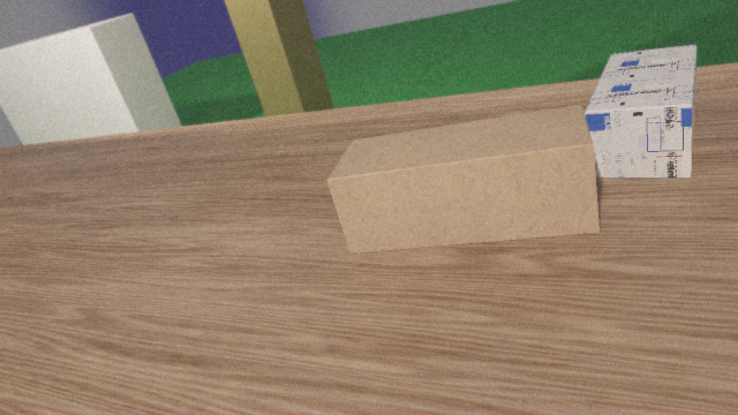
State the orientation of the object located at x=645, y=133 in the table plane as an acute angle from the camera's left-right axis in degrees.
61
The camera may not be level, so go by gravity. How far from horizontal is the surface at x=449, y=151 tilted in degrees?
0
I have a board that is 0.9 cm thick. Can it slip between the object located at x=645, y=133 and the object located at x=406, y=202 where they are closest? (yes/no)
no
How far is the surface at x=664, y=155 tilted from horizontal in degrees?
90
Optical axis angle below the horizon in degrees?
26
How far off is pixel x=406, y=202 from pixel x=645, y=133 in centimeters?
15.2
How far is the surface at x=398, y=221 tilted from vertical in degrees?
0
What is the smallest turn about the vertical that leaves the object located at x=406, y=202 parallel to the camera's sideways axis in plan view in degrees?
14
